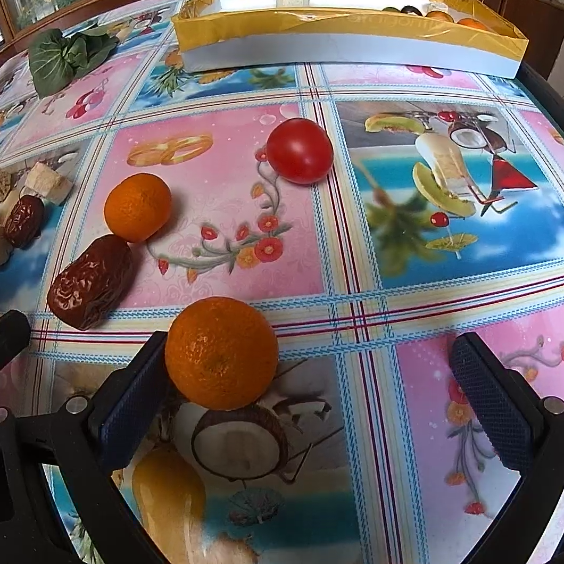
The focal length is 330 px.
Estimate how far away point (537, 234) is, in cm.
14.1
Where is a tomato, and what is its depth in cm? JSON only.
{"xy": [300, 149], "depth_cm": 14.0}
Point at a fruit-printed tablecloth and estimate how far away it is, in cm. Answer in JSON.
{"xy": [480, 245], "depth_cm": 13.8}
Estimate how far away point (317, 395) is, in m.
0.104
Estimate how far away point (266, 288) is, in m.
0.127
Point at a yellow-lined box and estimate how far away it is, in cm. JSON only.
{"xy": [353, 32], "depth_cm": 20.0}
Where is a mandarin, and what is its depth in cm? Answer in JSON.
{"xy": [221, 353], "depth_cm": 8.5}
